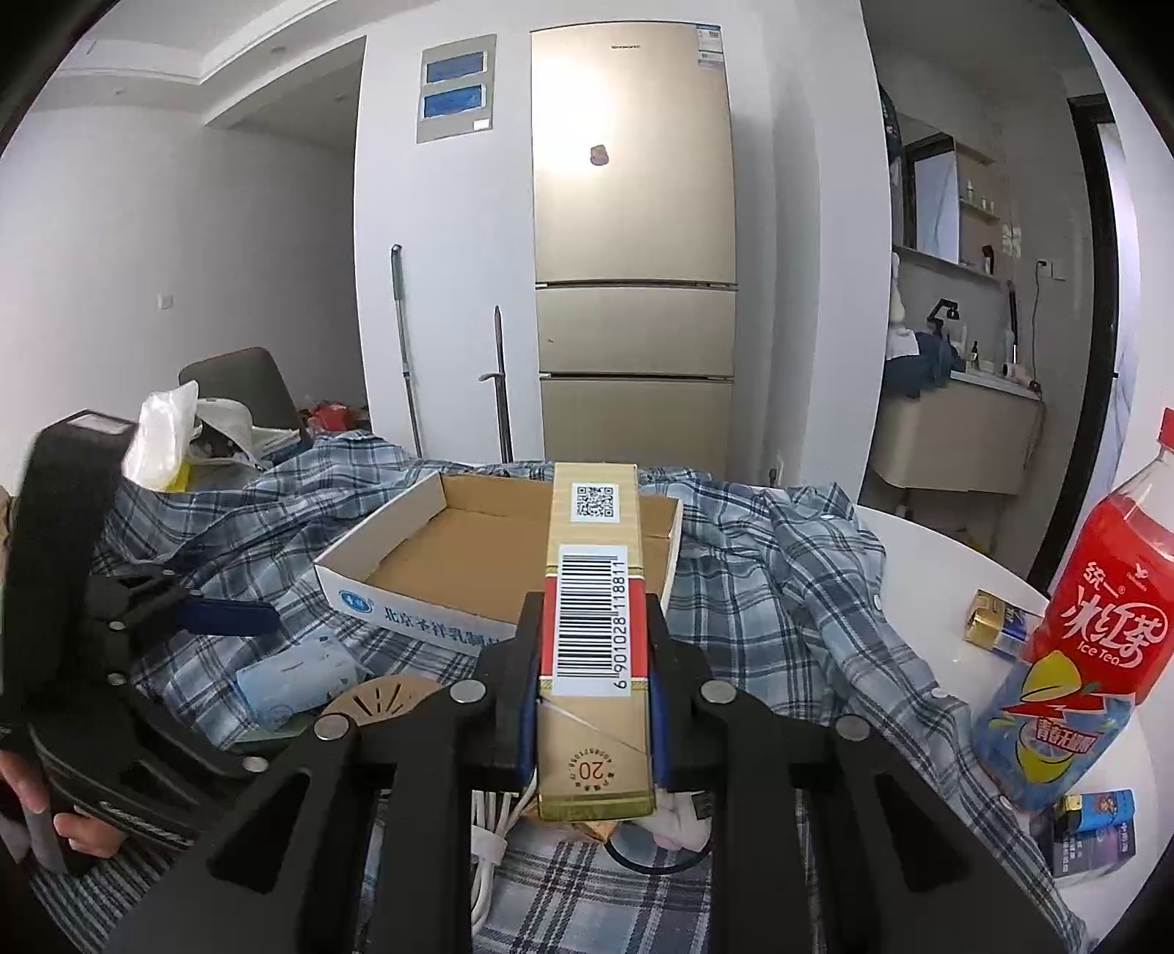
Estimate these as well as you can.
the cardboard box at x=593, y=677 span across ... 0.022 m
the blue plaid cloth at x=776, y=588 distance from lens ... 0.306 m
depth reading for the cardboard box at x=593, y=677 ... 0.085 m
